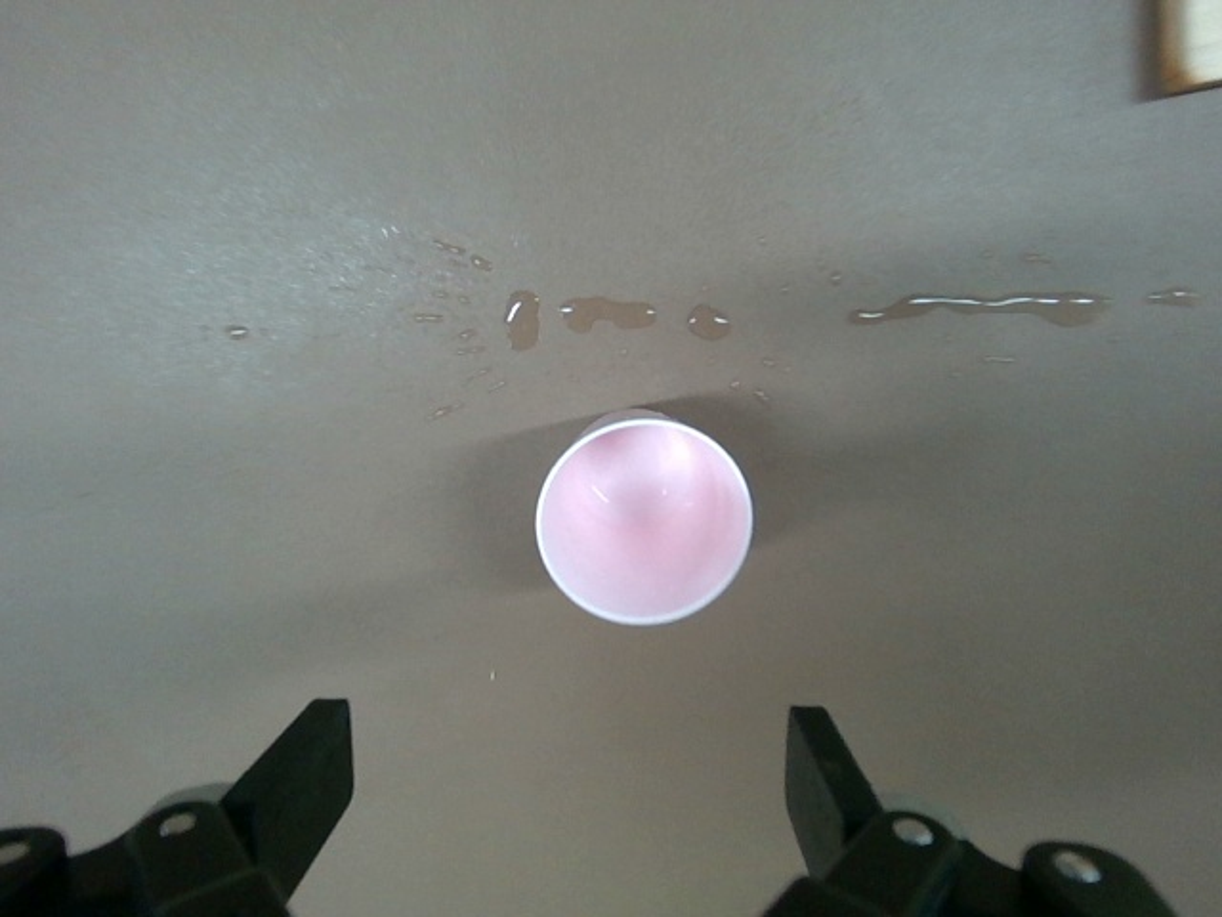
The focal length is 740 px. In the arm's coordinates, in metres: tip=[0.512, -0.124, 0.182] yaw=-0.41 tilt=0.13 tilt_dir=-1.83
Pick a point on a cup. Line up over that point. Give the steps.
Cup: pixel (642, 516)
Where the gripper would land: (583, 562)
Offset right in the picture ≈ 0.026 m
Offset up in the picture ≈ -0.002 m
Picture right, in the arm's axes = (cos(yaw), sin(yaw)) = (cos(-0.41), sin(-0.41)) = (0.917, -0.399)
Picture up, in the arm's axes = (-sin(yaw), cos(yaw)) = (0.399, 0.917)
Move = offset right × picture right + offset up × picture up = 0.026 × (0.917, -0.399) + (-0.002) × (0.399, 0.917) = (0.023, -0.012) m
Goal = tip + move = (0.512, -0.124) + (0.023, -0.012) = (0.535, -0.136) m
Length of the move = √(0.023² + (-0.012)²) = 0.026 m
Lined up before moving (within 0.02 m)? 0.026 ≥ 0.02, so no
